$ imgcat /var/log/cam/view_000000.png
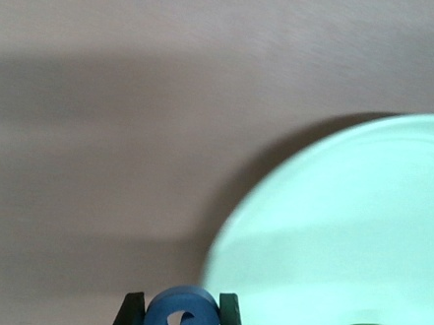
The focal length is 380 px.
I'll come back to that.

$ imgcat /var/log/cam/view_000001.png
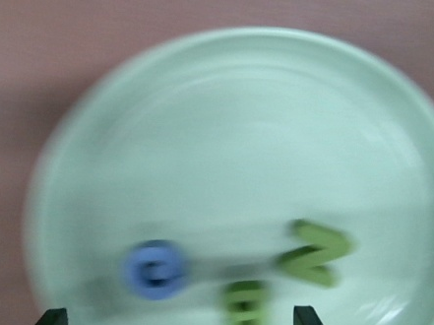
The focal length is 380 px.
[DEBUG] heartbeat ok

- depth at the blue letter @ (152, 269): 7.6 inches
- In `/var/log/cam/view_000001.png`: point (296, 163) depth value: 7.3 inches
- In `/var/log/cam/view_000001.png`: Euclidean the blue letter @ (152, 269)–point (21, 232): 2.8 inches
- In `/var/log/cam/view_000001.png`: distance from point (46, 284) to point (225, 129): 4.4 inches
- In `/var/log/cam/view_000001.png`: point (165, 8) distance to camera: 6.7 inches
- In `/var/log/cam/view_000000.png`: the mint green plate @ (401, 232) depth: 8.1 inches
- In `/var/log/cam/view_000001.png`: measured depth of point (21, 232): 7.6 inches
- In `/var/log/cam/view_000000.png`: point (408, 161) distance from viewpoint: 7.6 inches
